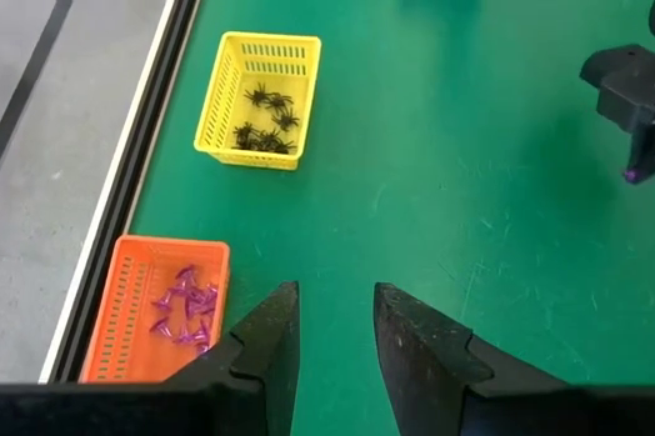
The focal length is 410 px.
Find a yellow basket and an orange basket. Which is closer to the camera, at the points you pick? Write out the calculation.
Yellow basket: at (225, 76), depth: about 46.3 cm
Orange basket: at (121, 311), depth: about 39.6 cm
Comparison: 39.6 < 46.3
Closer: orange basket
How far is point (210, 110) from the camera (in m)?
0.438
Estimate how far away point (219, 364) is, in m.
0.063
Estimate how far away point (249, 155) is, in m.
0.415
